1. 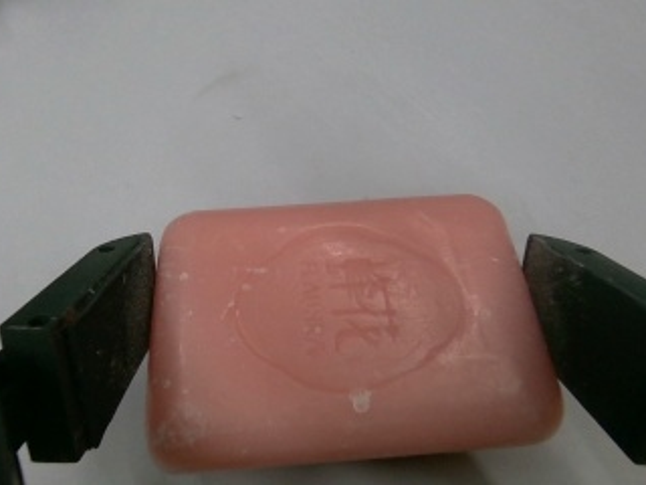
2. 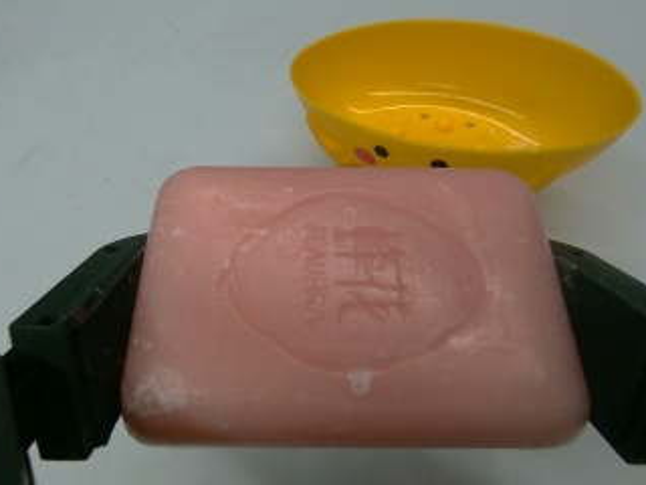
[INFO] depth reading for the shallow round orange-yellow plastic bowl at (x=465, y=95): 197 millimeters
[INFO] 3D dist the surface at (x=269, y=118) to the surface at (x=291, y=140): 25 millimeters
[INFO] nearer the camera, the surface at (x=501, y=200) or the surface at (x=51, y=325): the surface at (x=51, y=325)
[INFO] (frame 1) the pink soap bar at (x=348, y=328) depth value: 73 millimeters
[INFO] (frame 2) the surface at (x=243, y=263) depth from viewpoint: 76 millimeters
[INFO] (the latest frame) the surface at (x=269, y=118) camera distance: 255 millimeters
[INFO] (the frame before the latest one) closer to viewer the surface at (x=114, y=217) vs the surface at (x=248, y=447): the surface at (x=248, y=447)
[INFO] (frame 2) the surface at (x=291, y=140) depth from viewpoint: 242 millimeters
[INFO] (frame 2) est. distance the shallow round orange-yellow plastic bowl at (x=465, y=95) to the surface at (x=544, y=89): 31 millimeters
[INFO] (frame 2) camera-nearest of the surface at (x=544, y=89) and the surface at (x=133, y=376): the surface at (x=133, y=376)
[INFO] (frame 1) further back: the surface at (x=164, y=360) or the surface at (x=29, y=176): the surface at (x=29, y=176)
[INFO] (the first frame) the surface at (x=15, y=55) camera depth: 158 millimeters
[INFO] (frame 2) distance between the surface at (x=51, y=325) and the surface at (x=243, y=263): 30 millimeters
